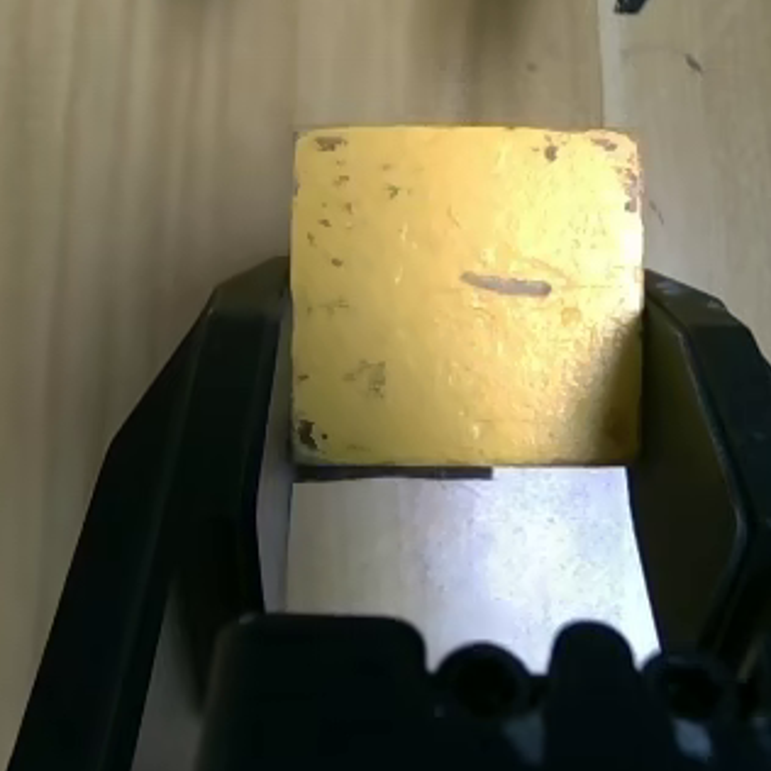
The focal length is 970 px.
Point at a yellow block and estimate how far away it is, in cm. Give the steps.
Location: (469, 259)
Edge pixels: (294, 296), (640, 296)
Size in the image = 640 - 294 = 346 px
True size ~ 4.0 cm
Depth = focal length * true size / size in the image = 970 * 4.0 / 346 = 11.2 cm
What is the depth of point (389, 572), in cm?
23.3
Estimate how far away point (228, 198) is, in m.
0.25
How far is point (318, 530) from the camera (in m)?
0.23
